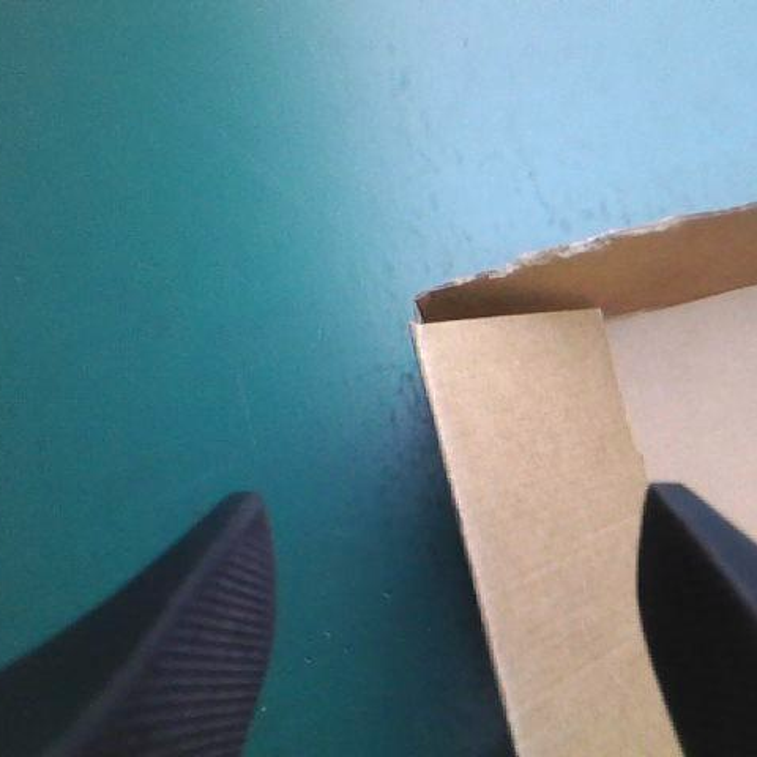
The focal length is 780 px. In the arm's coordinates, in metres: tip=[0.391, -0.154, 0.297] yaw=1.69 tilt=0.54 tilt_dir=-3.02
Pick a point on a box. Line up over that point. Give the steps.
Box: pixel (751, 355)
Spot straight below the gripper: (455, 504)
Error right in the image ≈ 0.128 m
Error up in the image ≈ 0.059 m
Image right, in the arm's axes = (cos(yaw), sin(yaw)) = (cos(1.69), sin(1.69)) = (-0.119, 0.993)
Image up, in the arm's axes = (-sin(yaw), cos(yaw)) = (-0.993, -0.119)
Move = error right * image right + error up * image up = 0.128 * (-0.119, 0.993) + 0.059 * (-0.993, -0.119) = (-0.074, 0.120) m
Target = tip + move = (0.391, -0.154) + (-0.074, 0.120) = (0.317, -0.034) m
Distance to move = sqrt((-0.074)^2 + 0.120^2) = 0.141 m
Lined up before moving (within 0.02 m)? 0.141 >= 0.02, so no
